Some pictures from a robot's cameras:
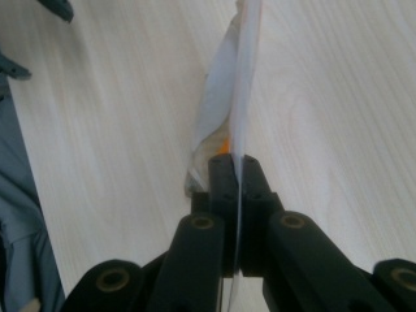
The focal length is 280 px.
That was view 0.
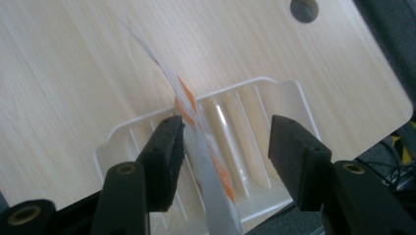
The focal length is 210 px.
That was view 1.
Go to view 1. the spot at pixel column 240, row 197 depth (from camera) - 30.1 cm
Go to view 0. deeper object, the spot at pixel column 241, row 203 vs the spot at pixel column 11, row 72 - the spot at pixel column 11, row 72
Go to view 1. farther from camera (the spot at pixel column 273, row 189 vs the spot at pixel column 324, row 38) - the spot at pixel column 324, row 38
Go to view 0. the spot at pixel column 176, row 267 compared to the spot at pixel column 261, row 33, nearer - the spot at pixel column 176, row 267
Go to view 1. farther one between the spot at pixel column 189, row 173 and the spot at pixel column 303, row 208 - the spot at pixel column 189, row 173
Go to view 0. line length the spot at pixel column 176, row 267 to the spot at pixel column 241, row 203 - 3.1 cm
